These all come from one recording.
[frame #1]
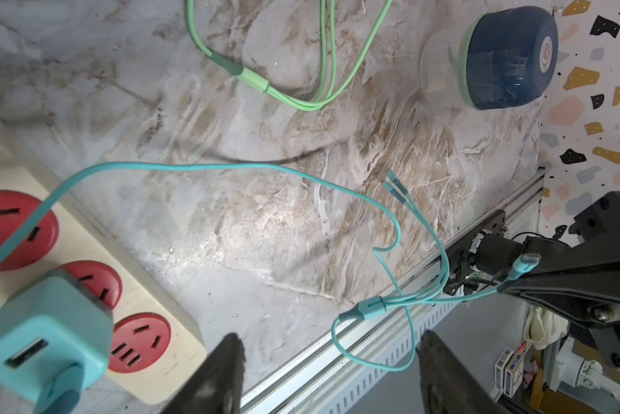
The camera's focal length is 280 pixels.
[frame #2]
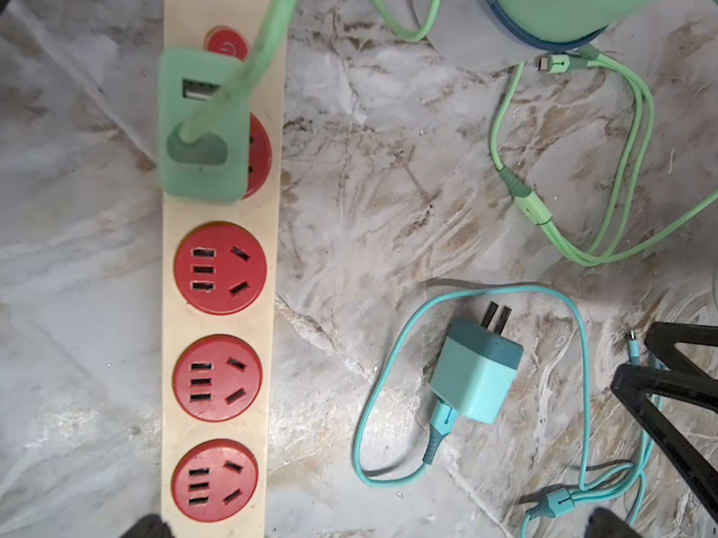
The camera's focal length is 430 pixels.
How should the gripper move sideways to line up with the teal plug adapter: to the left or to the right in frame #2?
Right.
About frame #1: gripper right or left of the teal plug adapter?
Right.
